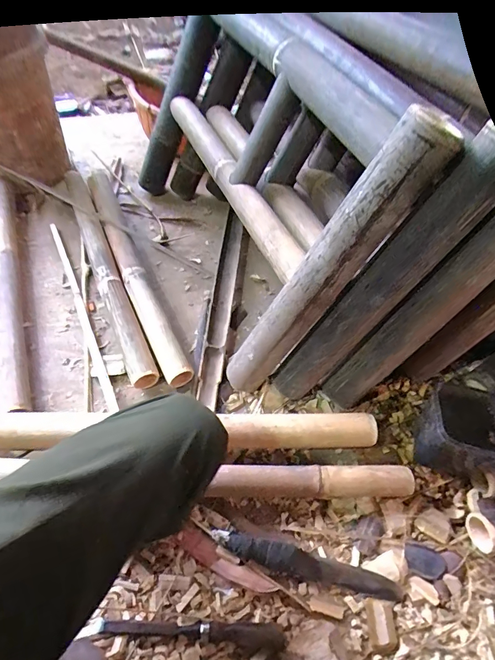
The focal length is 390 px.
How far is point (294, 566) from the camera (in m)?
0.560
